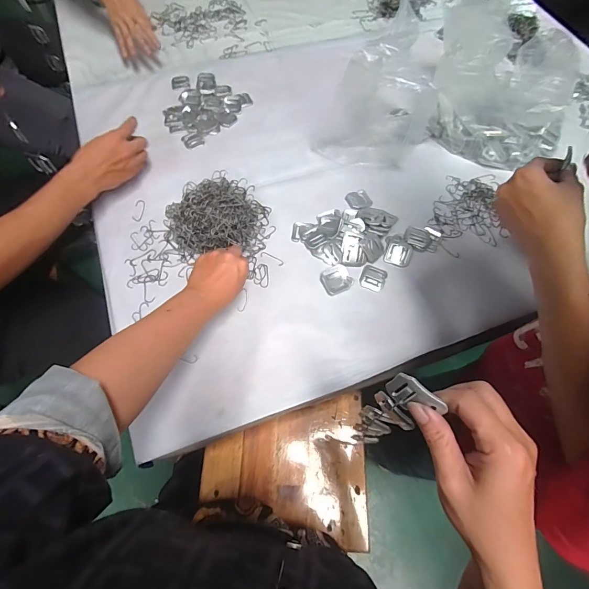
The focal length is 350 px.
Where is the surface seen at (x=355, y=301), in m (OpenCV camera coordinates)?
(0.097, 0.010, 0.560)

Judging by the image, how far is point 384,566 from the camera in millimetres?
1084

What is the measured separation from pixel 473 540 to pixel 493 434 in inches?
2.66

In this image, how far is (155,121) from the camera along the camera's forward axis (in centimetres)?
71.9

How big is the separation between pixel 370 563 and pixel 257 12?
162.8 centimetres

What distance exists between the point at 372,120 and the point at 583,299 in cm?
55.7

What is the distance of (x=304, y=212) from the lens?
0.634m

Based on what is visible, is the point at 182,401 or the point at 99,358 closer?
the point at 99,358

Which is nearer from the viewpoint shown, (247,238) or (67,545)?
(67,545)

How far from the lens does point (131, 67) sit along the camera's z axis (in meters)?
0.812

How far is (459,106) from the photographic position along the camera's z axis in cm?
68.2

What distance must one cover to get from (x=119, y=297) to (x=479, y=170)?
70.5 cm

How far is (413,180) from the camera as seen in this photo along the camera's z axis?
2.209 ft

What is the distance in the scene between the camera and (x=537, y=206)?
335 millimetres

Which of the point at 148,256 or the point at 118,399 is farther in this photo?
the point at 148,256

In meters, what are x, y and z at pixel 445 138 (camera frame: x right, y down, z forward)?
(0.307, -0.317, 0.711)

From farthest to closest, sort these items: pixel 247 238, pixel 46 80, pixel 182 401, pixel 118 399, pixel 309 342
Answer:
1. pixel 46 80
2. pixel 247 238
3. pixel 309 342
4. pixel 182 401
5. pixel 118 399

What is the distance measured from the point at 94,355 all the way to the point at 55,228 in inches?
11.27

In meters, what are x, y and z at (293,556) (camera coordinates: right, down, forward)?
(-0.001, 0.213, 0.285)

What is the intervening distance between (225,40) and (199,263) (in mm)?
709

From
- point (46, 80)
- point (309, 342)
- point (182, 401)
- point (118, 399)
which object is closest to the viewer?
point (118, 399)

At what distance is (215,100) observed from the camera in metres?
0.749

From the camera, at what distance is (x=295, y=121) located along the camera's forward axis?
2.417ft
